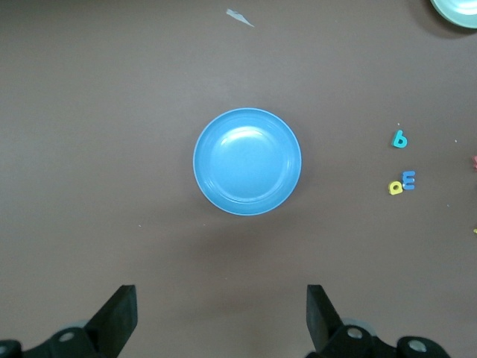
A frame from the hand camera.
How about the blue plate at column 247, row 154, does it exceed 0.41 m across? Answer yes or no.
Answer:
No.
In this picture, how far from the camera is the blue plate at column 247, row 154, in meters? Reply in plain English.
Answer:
The camera is 0.544 m from the blue plate at column 247, row 154.
